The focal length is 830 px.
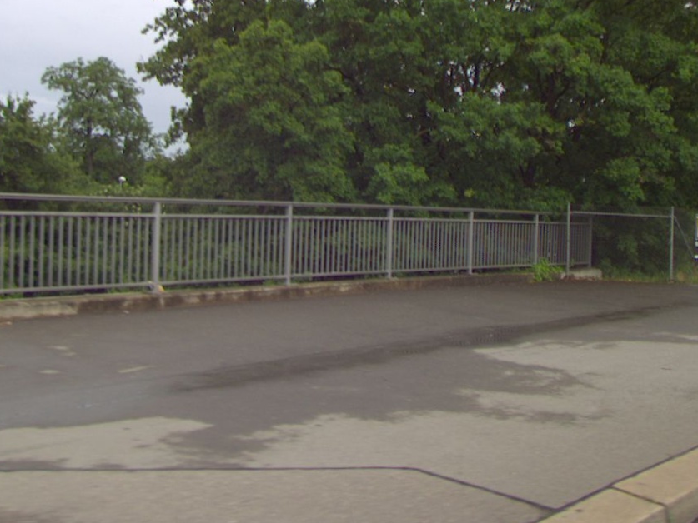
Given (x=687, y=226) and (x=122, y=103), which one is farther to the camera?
(x=122, y=103)

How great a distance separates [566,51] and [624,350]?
370 inches

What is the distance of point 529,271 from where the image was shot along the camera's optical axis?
55.4 ft

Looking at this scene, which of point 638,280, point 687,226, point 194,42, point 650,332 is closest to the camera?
point 650,332

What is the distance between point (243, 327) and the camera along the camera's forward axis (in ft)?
28.9

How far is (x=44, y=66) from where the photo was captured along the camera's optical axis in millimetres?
69138

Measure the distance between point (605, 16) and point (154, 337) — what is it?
47.3ft

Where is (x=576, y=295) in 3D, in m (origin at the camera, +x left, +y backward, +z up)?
(-3.57, -14.06, -0.50)

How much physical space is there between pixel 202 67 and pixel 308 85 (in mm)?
4334

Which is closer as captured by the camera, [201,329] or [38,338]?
[38,338]

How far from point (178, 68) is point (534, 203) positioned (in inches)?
384

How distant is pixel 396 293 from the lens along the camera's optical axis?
41.9 feet

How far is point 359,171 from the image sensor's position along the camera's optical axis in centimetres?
1975

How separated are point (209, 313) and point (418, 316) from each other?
2599 millimetres

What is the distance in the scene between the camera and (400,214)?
1666 centimetres

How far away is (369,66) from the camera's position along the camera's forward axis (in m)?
17.7

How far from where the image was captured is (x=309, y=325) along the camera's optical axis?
9.31 meters

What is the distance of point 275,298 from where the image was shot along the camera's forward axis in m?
11.5

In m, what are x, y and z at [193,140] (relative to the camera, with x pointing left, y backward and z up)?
(3.97, -20.75, 2.98)

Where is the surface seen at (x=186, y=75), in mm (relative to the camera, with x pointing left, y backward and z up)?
(3937, -19551, 4343)

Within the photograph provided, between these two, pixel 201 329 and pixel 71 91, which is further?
pixel 71 91

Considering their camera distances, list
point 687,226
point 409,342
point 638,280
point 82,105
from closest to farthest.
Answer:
point 409,342 < point 638,280 < point 687,226 < point 82,105

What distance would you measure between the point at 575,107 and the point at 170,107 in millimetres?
10502
